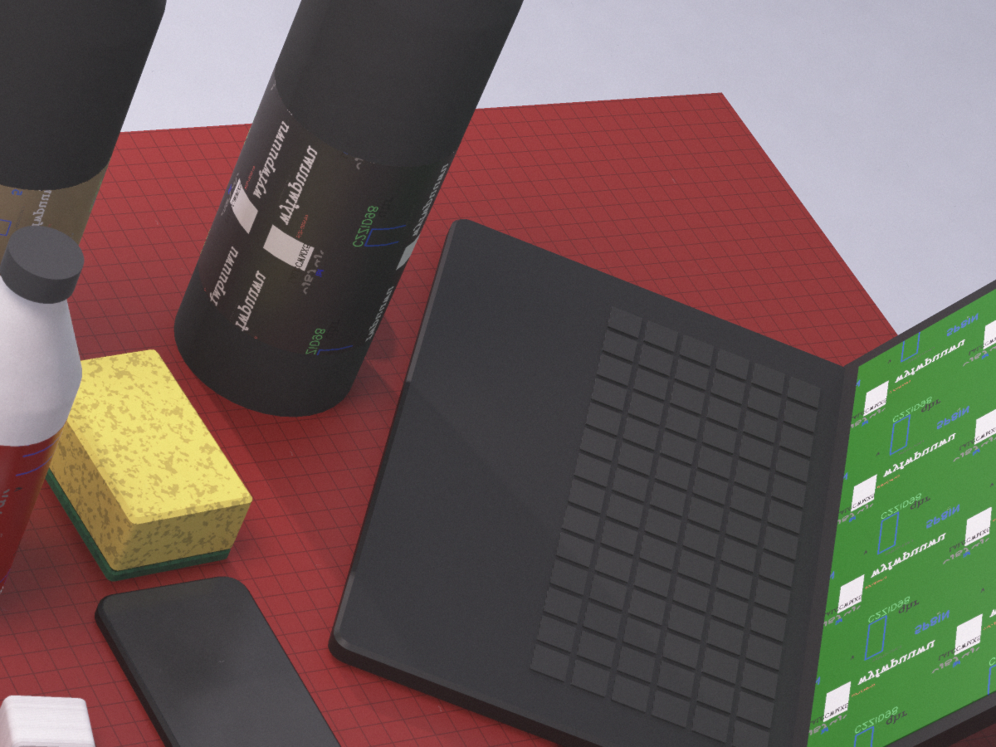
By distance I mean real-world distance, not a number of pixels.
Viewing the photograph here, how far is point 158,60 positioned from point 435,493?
1.306m

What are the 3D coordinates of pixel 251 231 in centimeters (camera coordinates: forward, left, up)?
(163.4, 10.9, 6.3)

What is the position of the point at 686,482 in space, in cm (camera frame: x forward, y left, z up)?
(173.5, -8.9, -5.1)

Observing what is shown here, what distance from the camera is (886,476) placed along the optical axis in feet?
5.703

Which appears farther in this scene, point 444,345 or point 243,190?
point 444,345

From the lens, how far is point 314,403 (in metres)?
1.692

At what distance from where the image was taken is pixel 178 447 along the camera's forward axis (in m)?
1.593

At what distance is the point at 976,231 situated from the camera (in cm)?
313.9

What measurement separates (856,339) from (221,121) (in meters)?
1.097

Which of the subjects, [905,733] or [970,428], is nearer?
[905,733]

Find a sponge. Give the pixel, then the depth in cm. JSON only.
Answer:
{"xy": [144, 471], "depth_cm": 157.4}

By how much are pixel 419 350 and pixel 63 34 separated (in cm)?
34.3

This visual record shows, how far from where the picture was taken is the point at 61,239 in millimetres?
1430

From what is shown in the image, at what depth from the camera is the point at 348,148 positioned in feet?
5.206

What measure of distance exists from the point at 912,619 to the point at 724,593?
9.7 cm

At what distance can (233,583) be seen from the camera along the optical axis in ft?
5.215

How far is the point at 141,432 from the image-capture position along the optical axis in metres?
1.591
